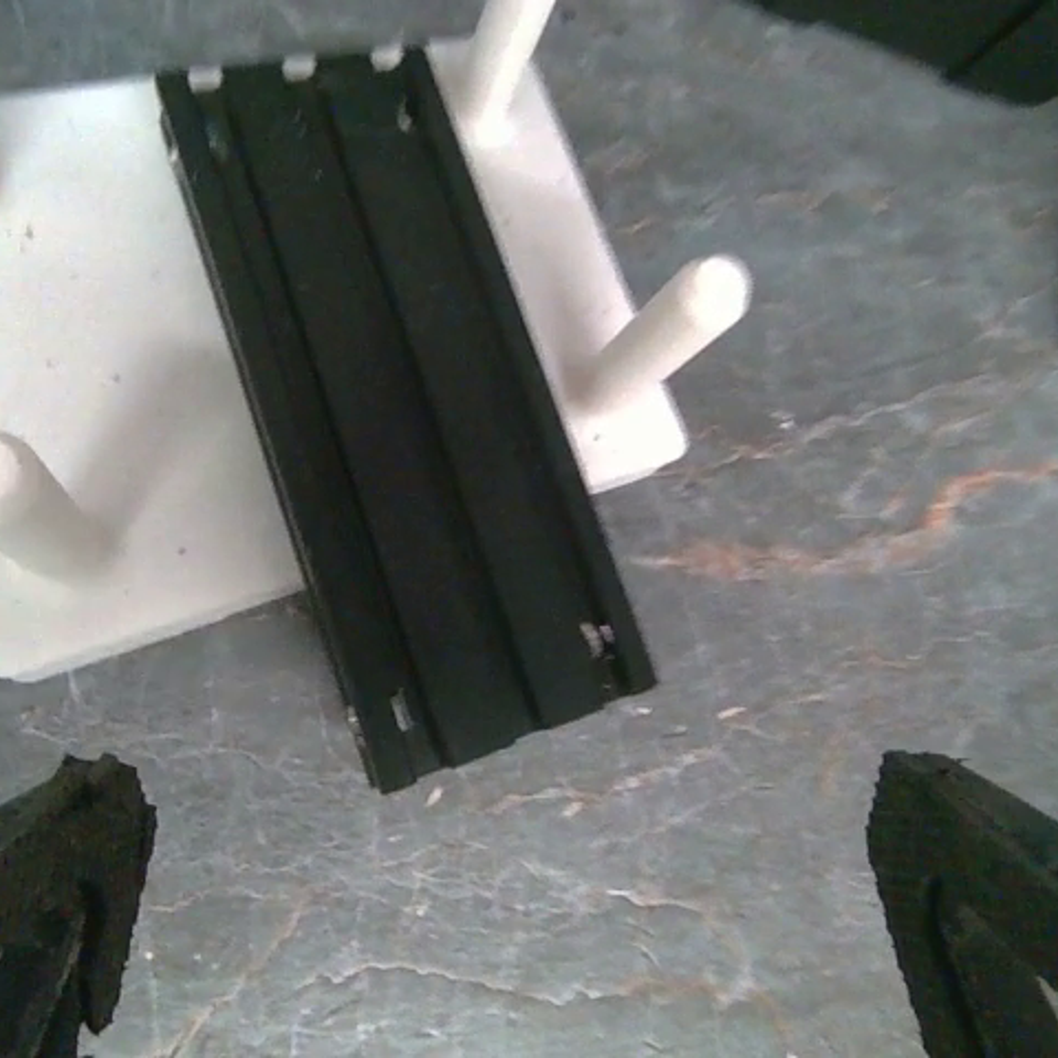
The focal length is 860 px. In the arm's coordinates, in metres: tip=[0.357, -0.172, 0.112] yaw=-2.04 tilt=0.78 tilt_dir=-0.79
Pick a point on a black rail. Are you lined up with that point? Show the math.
Black rail: at (393, 422)
Going straight down, the gripper lands at: (390, 817)
Gap right in the image ~ -0.007 m
Gap up in the image ~ 0.077 m
Image right, in the arm's axes = (cos(yaw), sin(yaw)) = (cos(-2.04), sin(-2.04)) = (-0.452, -0.892)
Image up, in the arm's axes = (-sin(yaw), cos(yaw)) = (0.892, -0.452)
Move = gap right * image right + gap up * image up = -0.007 * (-0.452, -0.892) + 0.077 * (0.892, -0.452) = (0.072, -0.029) m
Target = tip + move = (0.357, -0.172) + (0.072, -0.029) = (0.429, -0.201) m
Distance to move = sqrt(0.072**2 + (-0.029)**2) = 0.078 m
Lined up (within 0.02 m)? 0.078 >= 0.02, so no
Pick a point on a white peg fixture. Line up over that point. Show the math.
White peg fixture: at (106, 422)
Going straight down, the gripper lands at: (390, 817)
Gap right in the image ~ -0.063 m
Gap up in the image ~ 0.078 m
Image right, in the arm's axes = (cos(yaw), sin(yaw)) = (cos(-2.04), sin(-2.04)) = (-0.452, -0.892)
Image up, in the arm's axes = (-sin(yaw), cos(yaw)) = (0.892, -0.452)
Move = gap right * image right + gap up * image up = -0.063 * (-0.452, -0.892) + 0.078 * (0.892, -0.452) = (0.098, 0.021) m
Target = tip + move = (0.357, -0.172) + (0.098, 0.021) = (0.455, -0.151) m
Distance to move = sqrt(0.098**2 + 0.021**2) = 0.100 m
Lined up before the move (within 0.02 m)? 0.100 >= 0.02, so no
